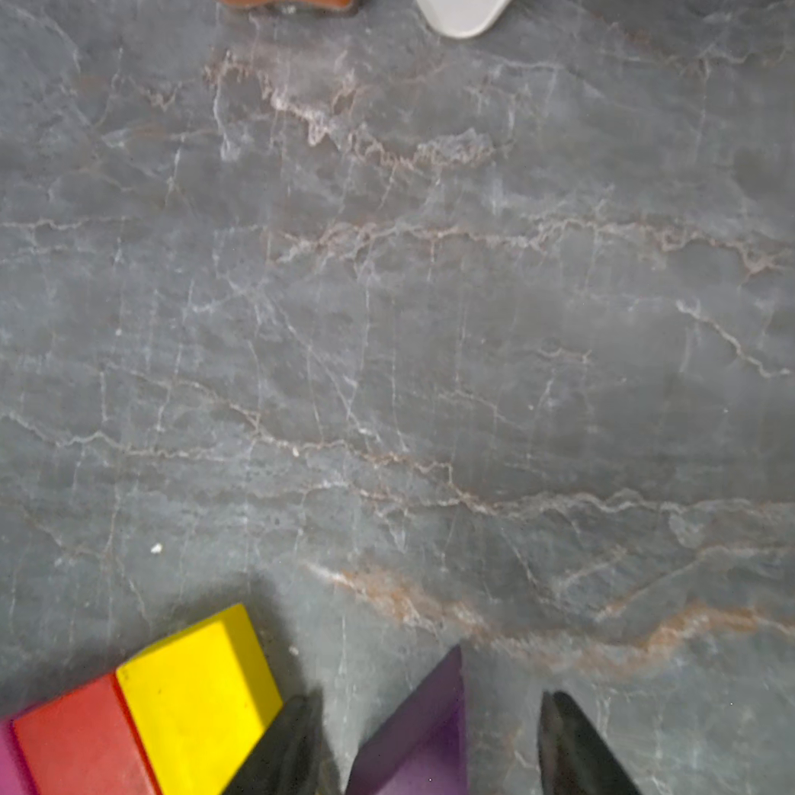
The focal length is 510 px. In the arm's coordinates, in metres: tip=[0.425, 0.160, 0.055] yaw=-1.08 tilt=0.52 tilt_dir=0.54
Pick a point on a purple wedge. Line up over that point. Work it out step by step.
Purple wedge: pixel (414, 788)
Spot straight below the gripper: (435, 634)
Gap right in the image ≈ -0.004 m
Gap up in the image ≈ -0.022 m
Image right, in the arm's axes = (cos(yaw), sin(yaw)) = (cos(-1.08), sin(-1.08)) = (0.471, -0.882)
Image up, in the arm's axes = (-sin(yaw), cos(yaw)) = (0.882, 0.471)
Move = gap right × image right + gap up × image up = -0.004 × (0.471, -0.882) + (-0.022) × (0.882, 0.471) = (-0.021, -0.007) m
Goal = tip + move = (0.425, 0.160) + (-0.021, -0.007) = (0.404, 0.153) m
Length of the move = √((-0.021)² + (-0.007)²) = 0.022 m
Lined up before moving (within 0.02 m)? 0.022 ≥ 0.02, so no
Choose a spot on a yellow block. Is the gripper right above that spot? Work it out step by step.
Yellow block: pixel (194, 717)
Spot straight below the gripper: (435, 634)
Gap right in the image ≈ -0.059 m
Gap up in the image ≈ -0.016 m
Image right, in the arm's axes = (cos(yaw), sin(yaw)) = (cos(-1.08), sin(-1.08)) = (0.471, -0.882)
Image up, in the arm's axes = (-sin(yaw), cos(yaw)) = (0.882, 0.471)
Move = gap right × image right + gap up × image up = -0.059 × (0.471, -0.882) + (-0.016) × (0.882, 0.471) = (-0.042, 0.045) m
Goal = tip + move = (0.425, 0.160) + (-0.042, 0.045) = (0.383, 0.205) m
Length of the move = √((-0.042)² + 0.045²) = 0.062 m
Lined up (within 0.02 m)? 0.062 ≥ 0.02, so no
